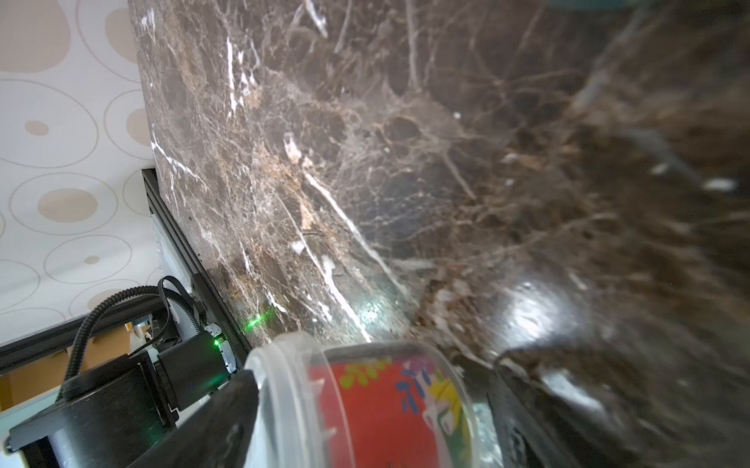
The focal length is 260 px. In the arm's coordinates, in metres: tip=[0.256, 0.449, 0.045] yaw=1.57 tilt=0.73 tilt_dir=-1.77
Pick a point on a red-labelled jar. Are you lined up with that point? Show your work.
Red-labelled jar: pixel (377, 413)
Going straight down, the gripper lands at: (375, 381)
Error right in the picture ≈ 0.010 m
Error up in the picture ≈ 0.004 m
Picture right, in the arm's axes = (cos(yaw), sin(yaw)) = (cos(1.57), sin(1.57)) = (0.001, 1.000)
Picture up, in the arm's axes = (-sin(yaw), cos(yaw)) = (-1.000, 0.001)
Move = error right × picture right + error up × picture up = 0.010 × (0.001, 1.000) + 0.004 × (-1.000, 0.001) = (-0.004, 0.010) m
New position = tip + move = (0.256, 0.449) + (-0.004, 0.010) = (0.252, 0.459) m
Distance to move = √((-0.004)² + 0.010²) = 0.011 m
Lined up (within 0.02 m)? 0.011 < 0.02, so yes
